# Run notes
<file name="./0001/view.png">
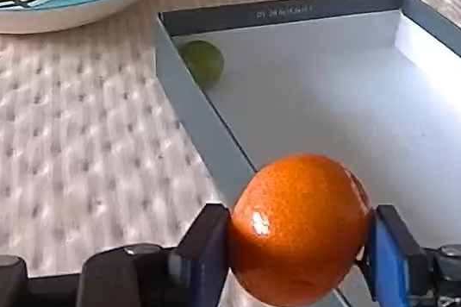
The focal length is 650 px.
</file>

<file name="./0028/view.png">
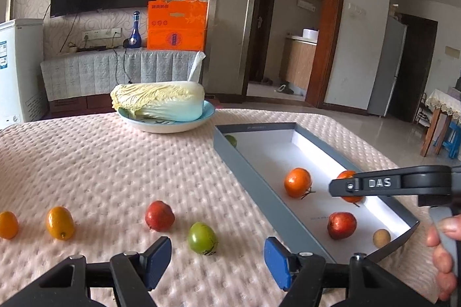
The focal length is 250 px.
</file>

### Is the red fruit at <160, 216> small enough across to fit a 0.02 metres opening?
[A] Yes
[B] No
B

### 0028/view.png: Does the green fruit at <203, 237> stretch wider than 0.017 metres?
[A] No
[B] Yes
B

